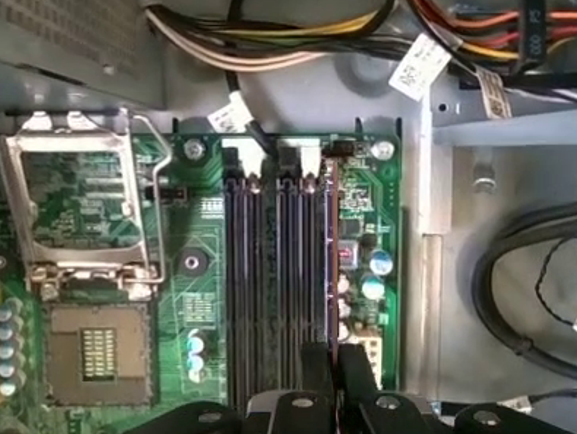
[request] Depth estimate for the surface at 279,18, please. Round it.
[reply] Roughly 22 cm
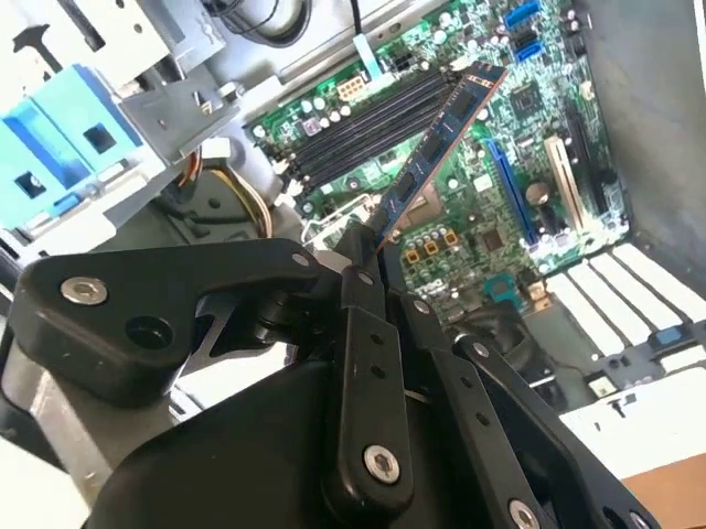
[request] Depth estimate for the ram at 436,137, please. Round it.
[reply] Roughly 14 cm
